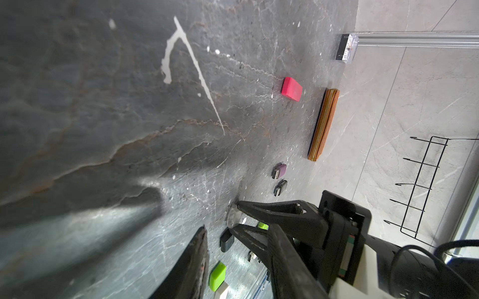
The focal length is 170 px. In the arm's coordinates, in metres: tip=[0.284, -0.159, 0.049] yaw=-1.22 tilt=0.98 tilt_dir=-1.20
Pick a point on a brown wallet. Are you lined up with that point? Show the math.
Brown wallet: pixel (326, 113)
Where the gripper would land if lowered straight down: (193, 208)
Error right in the image ≈ 0.428 m
Error up in the image ≈ -0.039 m, ignoring height (the point only appears above the landing spot because of the viewpoint)
Image right, in the arm's axes = (cos(yaw), sin(yaw)) = (cos(-1.22), sin(-1.22)) = (0.344, -0.939)
Image up, in the arm's axes = (-sin(yaw), cos(yaw)) = (0.939, 0.344)
Move = error right × image right + error up × image up = 0.428 × (0.344, -0.939) + (-0.039) × (0.939, 0.344) = (0.111, -0.415) m
Goal = tip + move = (0.284, -0.159) + (0.111, -0.415) = (0.395, -0.574) m
Length of the move = √(0.111² + (-0.415)²) = 0.430 m
Lined up (within 0.02 m)? 0.430 ≥ 0.02, so no
